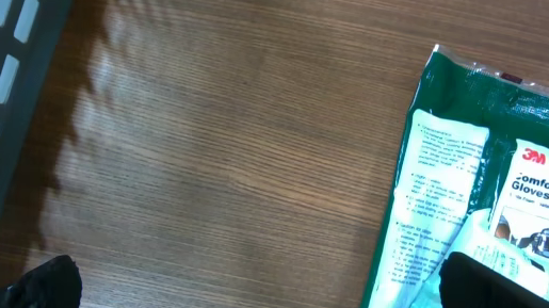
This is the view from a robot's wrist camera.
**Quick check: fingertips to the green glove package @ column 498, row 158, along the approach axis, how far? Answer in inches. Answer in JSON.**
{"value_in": 5.4}

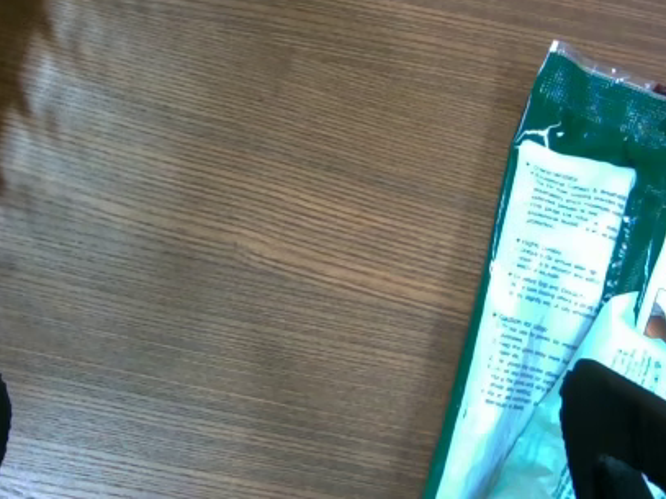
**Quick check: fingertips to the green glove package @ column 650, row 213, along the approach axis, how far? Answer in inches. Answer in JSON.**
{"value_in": 5.4}

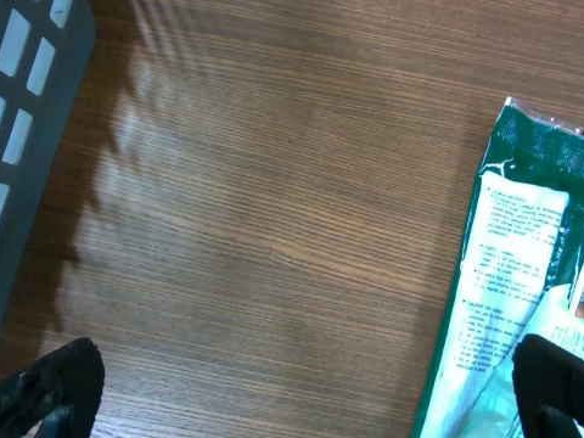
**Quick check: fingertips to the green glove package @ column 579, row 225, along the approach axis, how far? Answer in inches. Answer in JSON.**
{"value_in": 5.4}

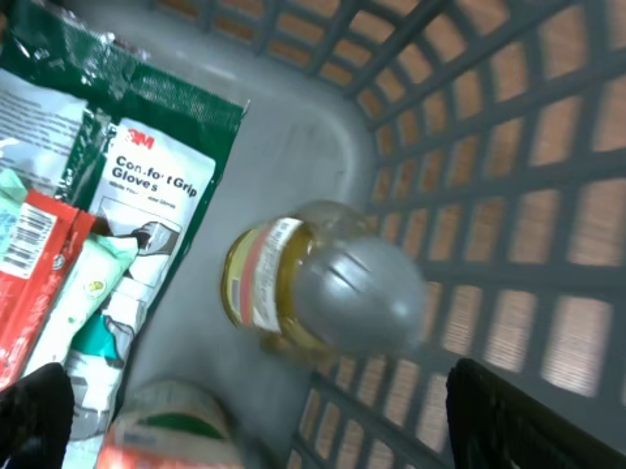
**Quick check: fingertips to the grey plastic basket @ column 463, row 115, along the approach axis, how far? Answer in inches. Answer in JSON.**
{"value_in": 5.0}

